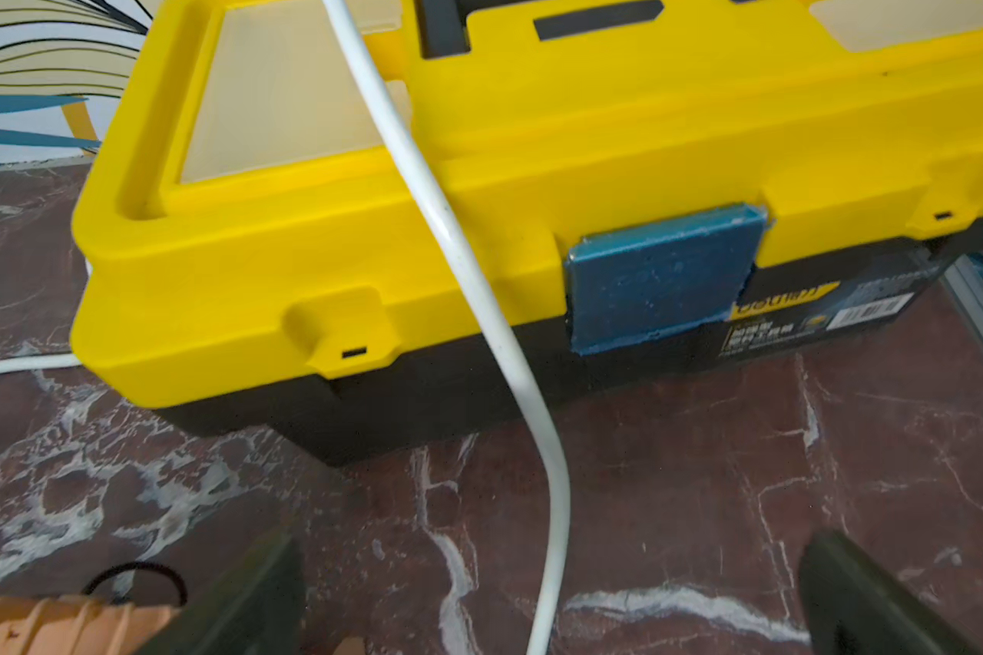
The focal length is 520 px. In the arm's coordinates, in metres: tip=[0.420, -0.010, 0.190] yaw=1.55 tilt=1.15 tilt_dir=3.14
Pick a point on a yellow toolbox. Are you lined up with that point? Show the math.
Yellow toolbox: pixel (582, 127)
Spot straight below the gripper: (573, 651)
Error right in the picture ≈ 0.009 m
Error up in the picture ≈ 0.113 m
Picture right, in the arm's axes = (cos(yaw), sin(yaw)) = (cos(1.55), sin(1.55)) = (0.021, 1.000)
Picture up, in the arm's axes = (-sin(yaw), cos(yaw)) = (-1.000, 0.021)
Move = error right × picture right + error up × picture up = 0.009 × (0.021, 1.000) + 0.113 × (-1.000, 0.021) = (-0.113, 0.011) m
Goal = tip + move = (0.420, -0.010) + (-0.113, 0.011) = (0.307, 0.001) m
Distance to move = √((-0.113)² + 0.011²) = 0.114 m
Lined up (within 0.02 m)? 0.114 ≥ 0.02, so no
